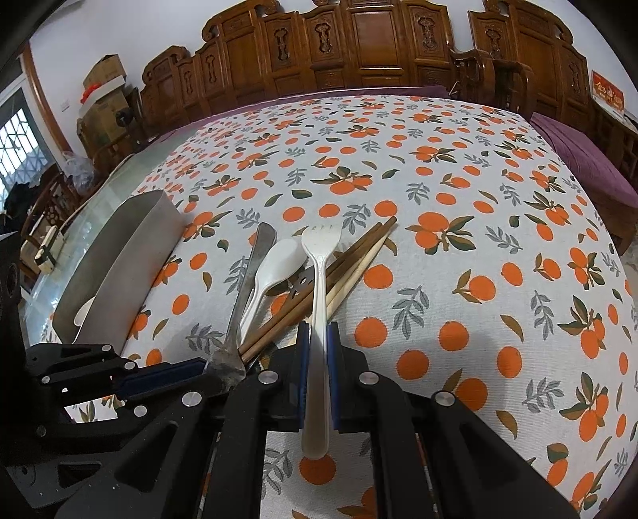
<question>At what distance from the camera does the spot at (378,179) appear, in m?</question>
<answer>0.241 meters</answer>
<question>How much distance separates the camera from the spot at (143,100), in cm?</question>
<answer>123.0 centimeters</answer>
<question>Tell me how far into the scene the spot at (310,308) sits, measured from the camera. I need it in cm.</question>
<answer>16.5 centimeters</answer>
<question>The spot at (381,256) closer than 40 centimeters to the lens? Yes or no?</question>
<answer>Yes</answer>
